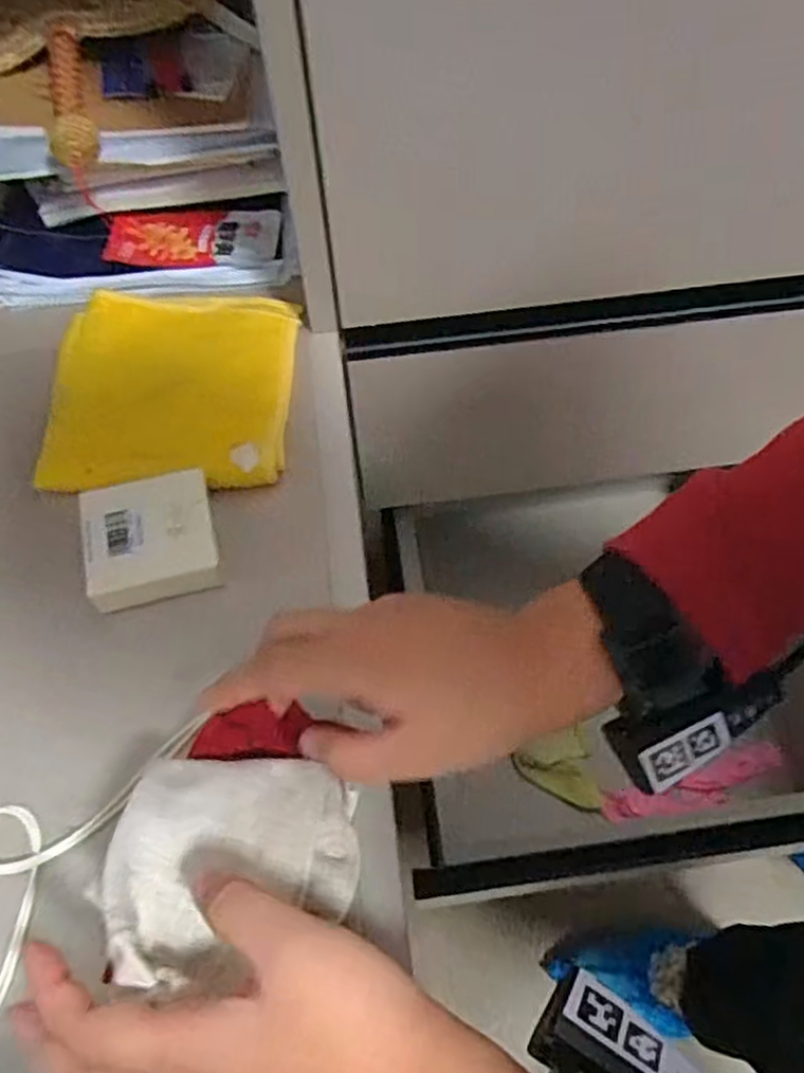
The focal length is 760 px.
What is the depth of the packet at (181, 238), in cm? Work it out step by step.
Endpoints: (106, 241), (279, 238)
Physical size ≈ 12.3 cm
Size in the image = √((279 − 106)² + (241 − 238)²) = 173 px
Distance from the camera = focal length × physical size / size in the image = 760 × 12.3 / 173 = 54.0 cm
